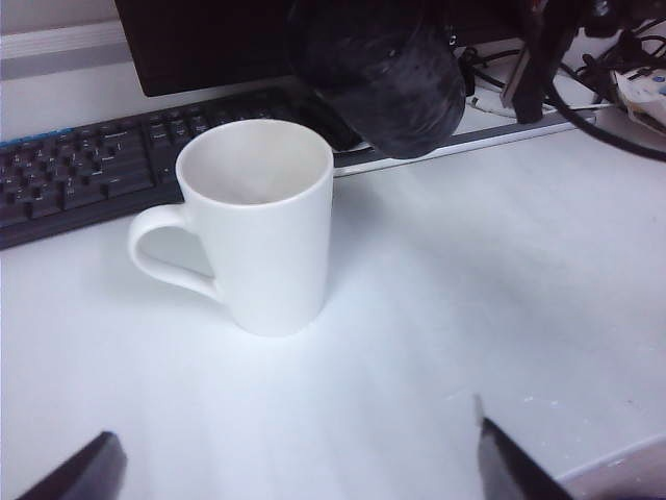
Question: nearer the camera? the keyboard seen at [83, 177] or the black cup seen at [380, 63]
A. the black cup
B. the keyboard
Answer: A.

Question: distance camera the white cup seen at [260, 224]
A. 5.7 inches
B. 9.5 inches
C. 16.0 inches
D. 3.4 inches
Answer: B.

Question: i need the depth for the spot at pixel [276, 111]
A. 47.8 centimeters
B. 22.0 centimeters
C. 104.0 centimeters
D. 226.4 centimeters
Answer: A.

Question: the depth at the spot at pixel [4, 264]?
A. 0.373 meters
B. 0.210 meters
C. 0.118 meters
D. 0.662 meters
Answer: A.

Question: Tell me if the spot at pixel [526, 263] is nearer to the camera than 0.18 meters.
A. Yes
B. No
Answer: B.

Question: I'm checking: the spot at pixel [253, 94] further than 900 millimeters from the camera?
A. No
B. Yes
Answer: A.

